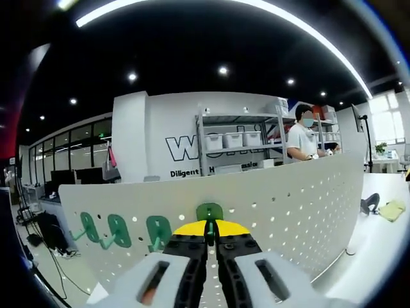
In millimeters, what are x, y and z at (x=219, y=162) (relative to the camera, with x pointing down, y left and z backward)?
(111, -211, -2634)

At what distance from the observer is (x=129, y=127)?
2114mm

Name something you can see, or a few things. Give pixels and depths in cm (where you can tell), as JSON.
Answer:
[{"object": "white table", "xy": [377, 247]}, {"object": "shelving rack", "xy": [238, 144], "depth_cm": 211.9}]

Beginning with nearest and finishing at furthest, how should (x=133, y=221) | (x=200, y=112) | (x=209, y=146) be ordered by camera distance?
(x=133, y=221)
(x=200, y=112)
(x=209, y=146)

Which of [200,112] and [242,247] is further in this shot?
[200,112]

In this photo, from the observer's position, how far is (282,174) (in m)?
0.142

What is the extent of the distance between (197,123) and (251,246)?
8.689 feet

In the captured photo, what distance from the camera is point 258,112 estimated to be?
2845mm

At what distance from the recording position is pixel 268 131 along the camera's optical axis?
2812 mm

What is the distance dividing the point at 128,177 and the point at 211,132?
1780 millimetres

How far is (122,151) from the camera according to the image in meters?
2.080

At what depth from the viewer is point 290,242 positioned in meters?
0.144

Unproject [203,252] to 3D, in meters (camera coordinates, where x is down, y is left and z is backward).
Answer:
(0.053, 0.003, -0.061)

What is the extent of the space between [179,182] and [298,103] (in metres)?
4.338

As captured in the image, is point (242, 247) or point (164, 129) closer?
point (242, 247)

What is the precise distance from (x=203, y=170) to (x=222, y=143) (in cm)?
50.2

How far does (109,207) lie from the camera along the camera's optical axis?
0.365 feet

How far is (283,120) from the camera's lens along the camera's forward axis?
2.427 metres
